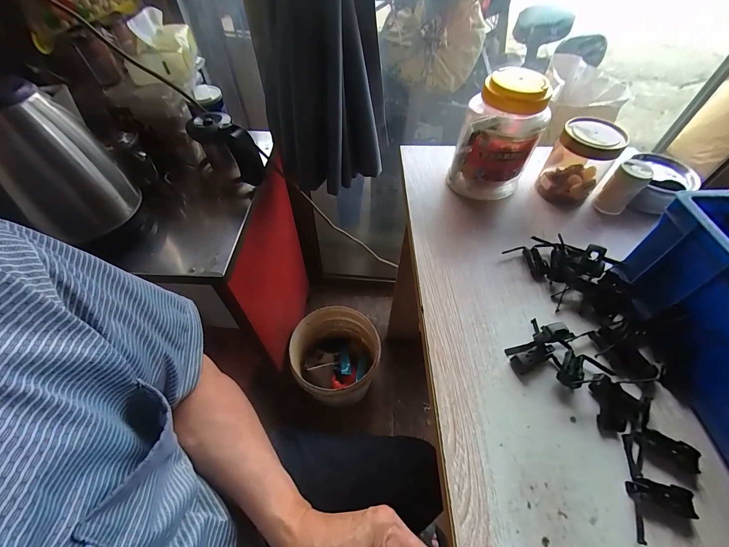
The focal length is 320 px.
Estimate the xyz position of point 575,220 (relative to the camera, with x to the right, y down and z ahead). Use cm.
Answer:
(34.0, -8.5, 50.9)

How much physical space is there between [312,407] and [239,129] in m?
0.837

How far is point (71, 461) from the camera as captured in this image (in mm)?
182

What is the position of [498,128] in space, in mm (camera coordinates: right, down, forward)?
(196, -212, 461)

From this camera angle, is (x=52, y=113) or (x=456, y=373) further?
(x=52, y=113)

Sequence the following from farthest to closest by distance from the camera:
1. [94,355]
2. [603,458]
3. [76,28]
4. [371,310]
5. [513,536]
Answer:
[371,310] > [76,28] > [603,458] > [513,536] > [94,355]

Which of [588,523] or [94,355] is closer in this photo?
[94,355]

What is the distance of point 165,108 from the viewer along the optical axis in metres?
0.537

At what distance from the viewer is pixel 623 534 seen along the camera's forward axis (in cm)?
26.9

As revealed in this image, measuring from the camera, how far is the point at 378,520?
0.893ft

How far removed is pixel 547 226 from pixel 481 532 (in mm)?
416

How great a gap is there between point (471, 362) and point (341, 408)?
0.784m

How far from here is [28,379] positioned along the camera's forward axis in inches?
6.84

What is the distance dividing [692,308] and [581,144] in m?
0.270

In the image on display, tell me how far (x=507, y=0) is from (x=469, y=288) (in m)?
2.227

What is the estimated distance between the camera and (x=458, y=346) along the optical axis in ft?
1.214

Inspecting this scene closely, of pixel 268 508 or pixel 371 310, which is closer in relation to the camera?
pixel 268 508

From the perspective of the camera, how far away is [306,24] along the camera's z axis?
1.116 feet

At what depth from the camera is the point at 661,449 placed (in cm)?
30.3

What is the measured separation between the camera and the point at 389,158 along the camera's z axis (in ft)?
2.830

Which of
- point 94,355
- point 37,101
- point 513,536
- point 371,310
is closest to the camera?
point 94,355

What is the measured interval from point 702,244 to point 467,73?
1.012 metres

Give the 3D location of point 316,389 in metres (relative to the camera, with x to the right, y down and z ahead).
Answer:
(-0.128, 0.311, 0.842)
